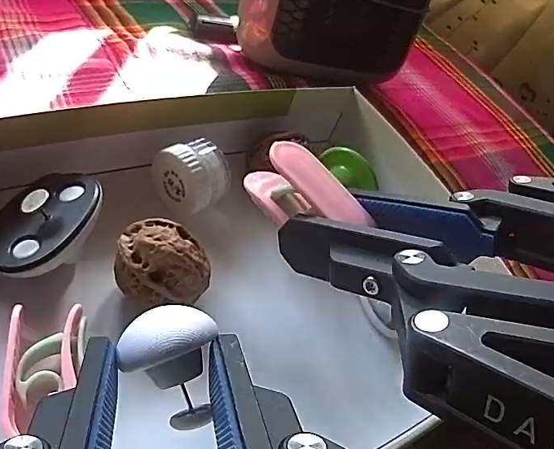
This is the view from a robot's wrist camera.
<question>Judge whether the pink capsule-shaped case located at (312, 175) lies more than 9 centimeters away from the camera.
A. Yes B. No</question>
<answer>A</answer>
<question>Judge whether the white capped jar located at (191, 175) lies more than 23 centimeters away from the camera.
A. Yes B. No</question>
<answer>B</answer>
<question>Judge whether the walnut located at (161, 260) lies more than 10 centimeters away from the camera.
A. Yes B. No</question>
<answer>A</answer>
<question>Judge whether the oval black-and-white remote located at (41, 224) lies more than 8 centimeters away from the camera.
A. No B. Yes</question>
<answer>B</answer>
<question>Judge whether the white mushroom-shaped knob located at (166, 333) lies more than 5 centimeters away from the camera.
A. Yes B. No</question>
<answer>A</answer>
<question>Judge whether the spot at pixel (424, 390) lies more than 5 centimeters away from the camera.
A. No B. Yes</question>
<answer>B</answer>
